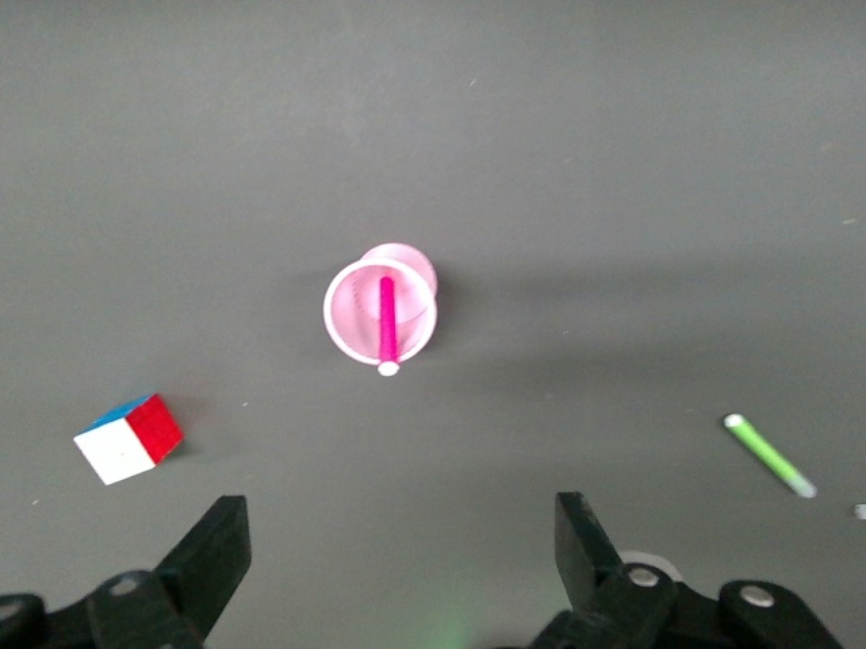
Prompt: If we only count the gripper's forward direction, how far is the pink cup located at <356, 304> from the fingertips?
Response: Moving straight along its axis, the tool tip reaches the level of the pink cup located at <356, 304> after 34.2 centimetres.

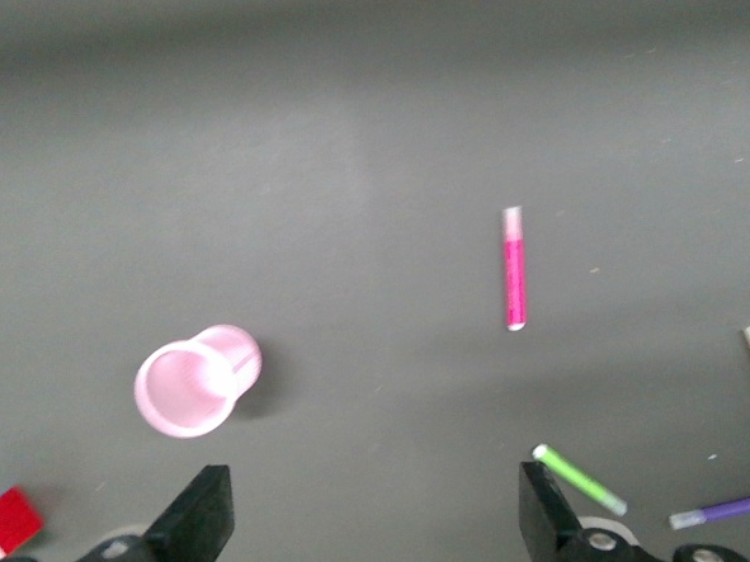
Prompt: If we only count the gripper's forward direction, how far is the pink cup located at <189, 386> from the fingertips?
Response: Moving straight along its axis, the tool tip reaches the level of the pink cup located at <189, 386> after 36.8 centimetres.

